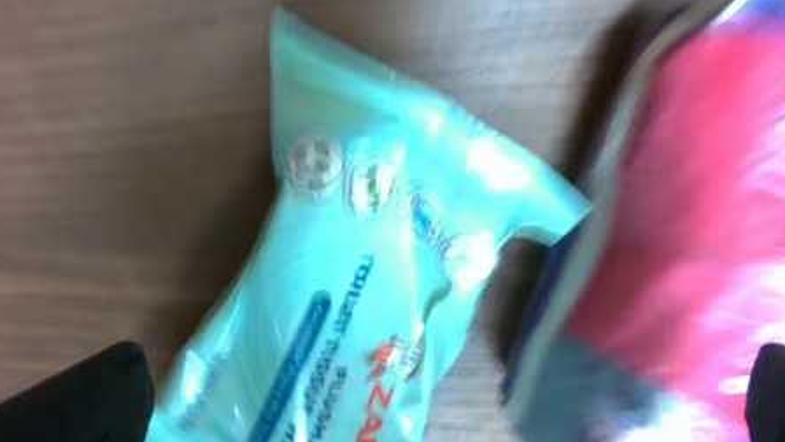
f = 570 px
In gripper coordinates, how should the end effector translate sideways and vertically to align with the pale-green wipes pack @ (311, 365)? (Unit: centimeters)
Left by 3.1 cm; down by 3.3 cm.
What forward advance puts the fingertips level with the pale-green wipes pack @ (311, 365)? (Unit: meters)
0.035 m.
